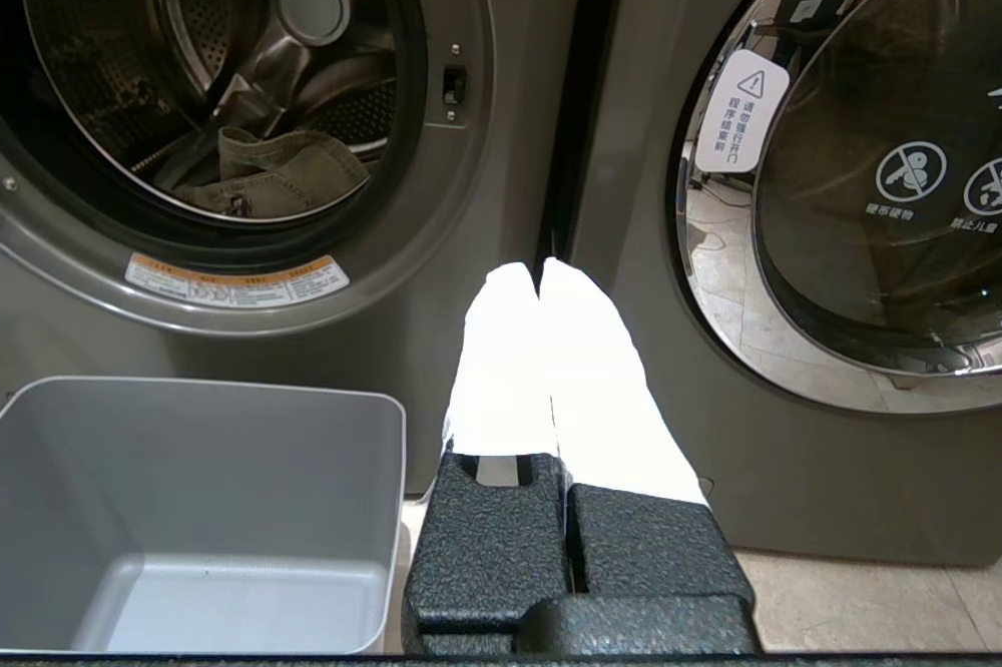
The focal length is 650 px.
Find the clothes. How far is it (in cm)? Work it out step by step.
Pixel: (277, 174)
Endpoints: (271, 218), (274, 138)
Size in pixels = sqrt((274 - 271)**2 + (218 - 138)**2) = 80 px
Physical size ~ 9.9 cm
Depth = focal length * physical size / size in pixels = 650 * 9.9 / 80 = 80.4 cm
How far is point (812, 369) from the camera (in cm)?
68.1
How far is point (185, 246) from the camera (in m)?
0.71
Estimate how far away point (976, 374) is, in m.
0.67
